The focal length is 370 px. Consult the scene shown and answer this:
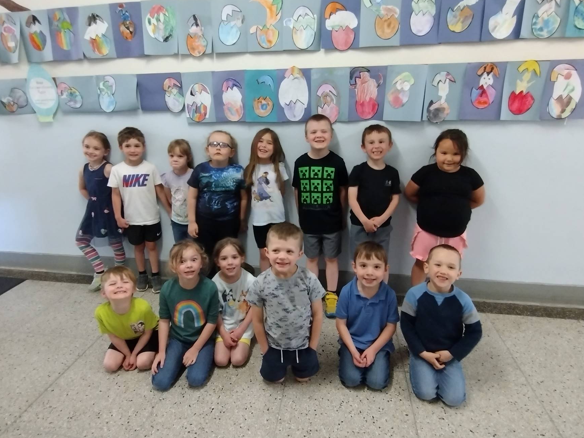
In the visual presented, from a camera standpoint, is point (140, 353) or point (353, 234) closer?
point (140, 353)

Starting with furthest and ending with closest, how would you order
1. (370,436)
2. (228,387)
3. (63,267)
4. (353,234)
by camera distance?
(63,267) → (353,234) → (228,387) → (370,436)

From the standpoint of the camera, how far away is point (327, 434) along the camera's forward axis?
4.48 ft

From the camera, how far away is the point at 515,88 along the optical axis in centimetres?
183

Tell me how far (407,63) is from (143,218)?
1.75 meters

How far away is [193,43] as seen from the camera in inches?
79.4

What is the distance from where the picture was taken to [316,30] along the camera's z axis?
74.2 inches

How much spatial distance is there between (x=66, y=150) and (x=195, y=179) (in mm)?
1006

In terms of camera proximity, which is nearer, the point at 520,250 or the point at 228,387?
the point at 228,387

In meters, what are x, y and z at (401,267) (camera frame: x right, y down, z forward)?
(0.66, 0.29, 2.23)

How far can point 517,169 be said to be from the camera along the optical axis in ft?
6.45

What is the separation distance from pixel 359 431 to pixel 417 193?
1197 mm

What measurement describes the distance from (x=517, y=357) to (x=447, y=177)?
0.91 metres

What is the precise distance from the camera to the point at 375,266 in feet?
4.89

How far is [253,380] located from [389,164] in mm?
1303

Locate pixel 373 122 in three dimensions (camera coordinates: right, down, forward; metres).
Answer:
(0.44, -0.52, 2.00)

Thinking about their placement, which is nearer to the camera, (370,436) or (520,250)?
(370,436)

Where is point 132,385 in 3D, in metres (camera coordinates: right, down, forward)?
(-0.70, 0.73, 1.62)

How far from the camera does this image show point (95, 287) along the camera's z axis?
2.45 meters

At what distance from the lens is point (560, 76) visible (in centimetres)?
179

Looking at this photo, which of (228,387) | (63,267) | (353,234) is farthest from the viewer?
(63,267)

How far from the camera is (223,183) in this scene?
2087 millimetres

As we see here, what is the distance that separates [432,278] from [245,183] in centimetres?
111
